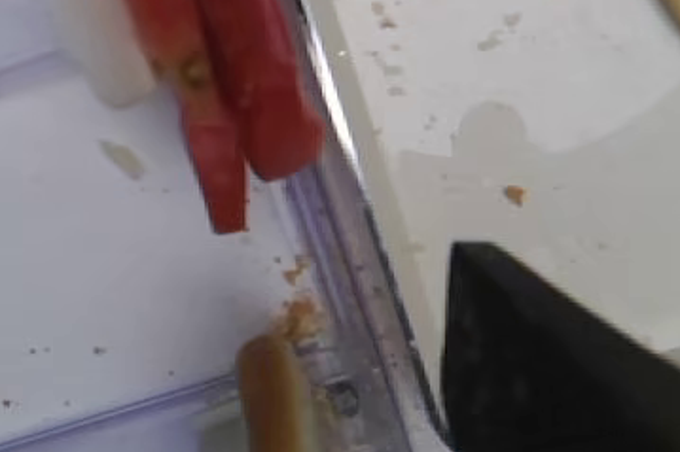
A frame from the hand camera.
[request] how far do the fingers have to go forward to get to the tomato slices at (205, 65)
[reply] 84 mm
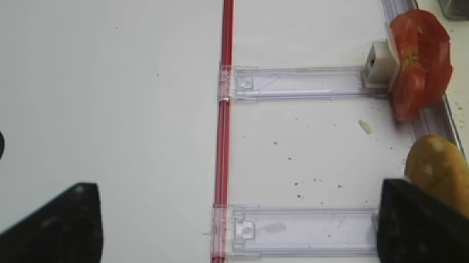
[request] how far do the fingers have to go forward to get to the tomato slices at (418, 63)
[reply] 229 mm
